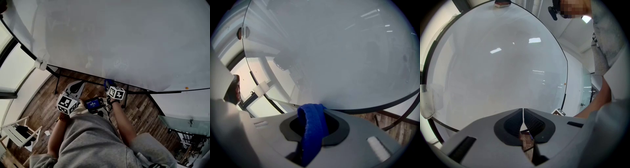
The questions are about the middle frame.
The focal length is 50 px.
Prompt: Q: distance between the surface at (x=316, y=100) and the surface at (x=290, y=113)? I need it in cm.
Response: 6cm

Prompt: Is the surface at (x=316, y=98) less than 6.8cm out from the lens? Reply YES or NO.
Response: NO

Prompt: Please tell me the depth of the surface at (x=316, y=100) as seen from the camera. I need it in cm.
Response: 11cm from the camera.

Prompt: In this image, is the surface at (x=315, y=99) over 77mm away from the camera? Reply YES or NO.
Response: YES

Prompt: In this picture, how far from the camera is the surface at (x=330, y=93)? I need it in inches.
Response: It's roughly 3in from the lens.

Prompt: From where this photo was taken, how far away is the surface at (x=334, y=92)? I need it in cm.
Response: It's roughly 8cm from the lens.

